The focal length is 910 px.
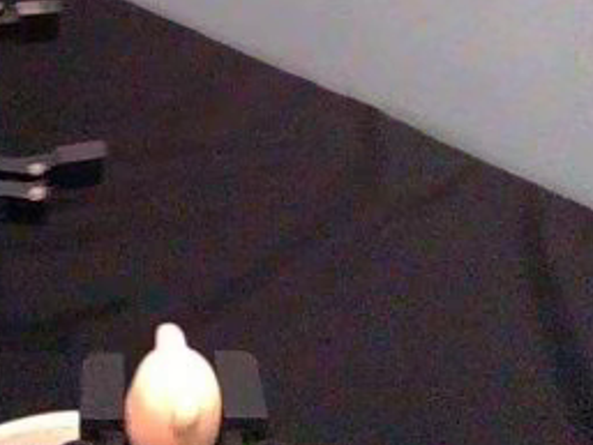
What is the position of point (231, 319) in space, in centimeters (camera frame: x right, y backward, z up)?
(-3.0, -41.6, -4.2)

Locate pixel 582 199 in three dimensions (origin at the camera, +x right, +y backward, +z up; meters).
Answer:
(0.144, -0.501, 0.014)

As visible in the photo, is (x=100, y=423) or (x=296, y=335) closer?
(x=100, y=423)

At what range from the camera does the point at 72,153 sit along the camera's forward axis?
31.9 centimetres

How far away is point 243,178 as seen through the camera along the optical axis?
1.647 feet

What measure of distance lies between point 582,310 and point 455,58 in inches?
6.12

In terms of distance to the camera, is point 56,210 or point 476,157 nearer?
point 56,210

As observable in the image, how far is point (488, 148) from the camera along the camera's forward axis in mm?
526

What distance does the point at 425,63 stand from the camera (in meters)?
0.53

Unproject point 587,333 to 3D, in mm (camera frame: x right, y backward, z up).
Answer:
(119, -418, -44)

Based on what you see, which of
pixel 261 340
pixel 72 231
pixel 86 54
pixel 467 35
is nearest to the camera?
pixel 261 340

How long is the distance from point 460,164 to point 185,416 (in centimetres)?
38.8

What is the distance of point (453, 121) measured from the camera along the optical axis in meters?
0.53

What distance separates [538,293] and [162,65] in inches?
11.42

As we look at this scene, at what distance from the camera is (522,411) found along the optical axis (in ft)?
1.25

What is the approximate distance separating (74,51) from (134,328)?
0.28 meters

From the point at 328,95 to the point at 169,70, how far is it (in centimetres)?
10.9

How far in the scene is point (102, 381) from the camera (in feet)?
0.49

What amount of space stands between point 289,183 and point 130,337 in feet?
0.45

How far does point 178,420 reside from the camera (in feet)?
0.48

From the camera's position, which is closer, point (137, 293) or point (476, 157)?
point (137, 293)

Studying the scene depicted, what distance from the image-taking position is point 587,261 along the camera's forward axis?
45.4 cm

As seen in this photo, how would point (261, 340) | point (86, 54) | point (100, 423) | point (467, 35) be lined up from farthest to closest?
point (86, 54)
point (467, 35)
point (261, 340)
point (100, 423)
